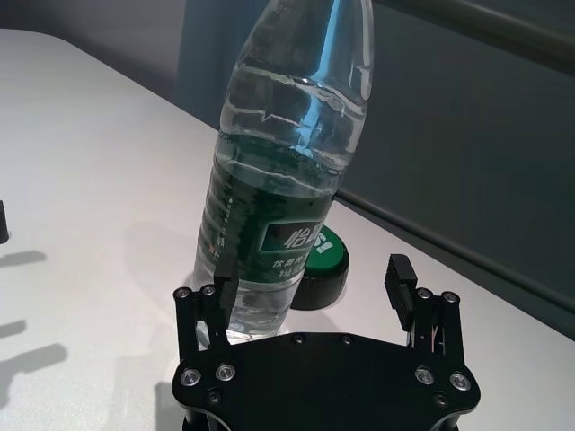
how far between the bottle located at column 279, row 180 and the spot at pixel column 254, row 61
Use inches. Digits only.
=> 1.9
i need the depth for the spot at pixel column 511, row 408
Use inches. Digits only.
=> 9.8
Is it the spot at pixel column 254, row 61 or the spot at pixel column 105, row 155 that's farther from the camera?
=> spot at pixel column 105, row 155
